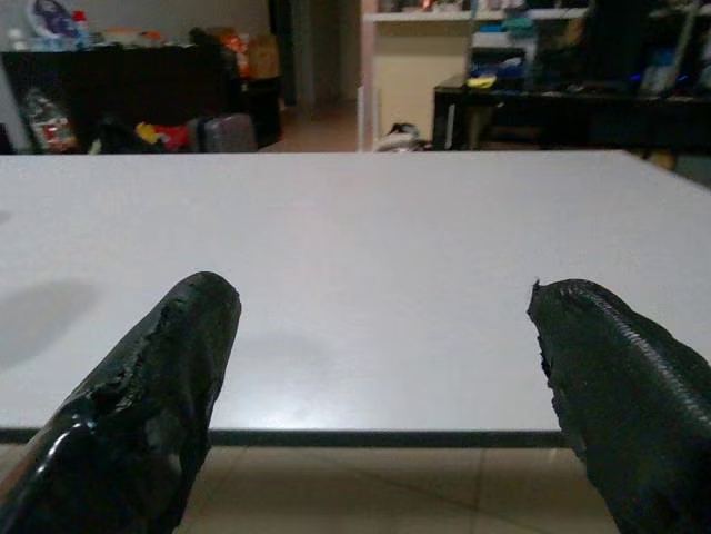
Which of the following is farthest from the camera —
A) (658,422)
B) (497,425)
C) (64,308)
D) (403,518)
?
(403,518)

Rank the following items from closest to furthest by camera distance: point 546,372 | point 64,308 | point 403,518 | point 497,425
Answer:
point 546,372 → point 497,425 → point 64,308 → point 403,518

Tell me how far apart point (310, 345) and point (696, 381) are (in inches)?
10.01

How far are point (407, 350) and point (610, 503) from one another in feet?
0.725

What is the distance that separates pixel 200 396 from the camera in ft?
0.246

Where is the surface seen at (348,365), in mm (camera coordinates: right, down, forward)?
(-4, 64, 284)

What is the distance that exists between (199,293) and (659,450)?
7.9cm

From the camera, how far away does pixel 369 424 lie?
9.45 inches

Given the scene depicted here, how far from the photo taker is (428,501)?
0.896m

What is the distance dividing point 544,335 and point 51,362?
31.2cm

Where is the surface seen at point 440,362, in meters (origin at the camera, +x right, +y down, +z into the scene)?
(0.055, 0.062, 0.284)

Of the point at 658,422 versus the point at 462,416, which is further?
the point at 462,416

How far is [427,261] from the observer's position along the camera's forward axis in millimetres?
408

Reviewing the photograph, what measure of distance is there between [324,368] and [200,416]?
213 mm

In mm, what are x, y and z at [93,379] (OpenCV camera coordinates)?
(-37, 16, 63)

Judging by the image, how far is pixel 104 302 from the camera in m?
0.357

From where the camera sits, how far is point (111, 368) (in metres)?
0.064

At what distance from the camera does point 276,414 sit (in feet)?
0.812

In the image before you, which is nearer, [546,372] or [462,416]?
[546,372]

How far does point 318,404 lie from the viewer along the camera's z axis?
25.4cm

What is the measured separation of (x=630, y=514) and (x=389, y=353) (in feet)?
0.739

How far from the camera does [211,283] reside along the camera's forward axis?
0.307 ft

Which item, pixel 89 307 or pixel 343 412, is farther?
pixel 89 307
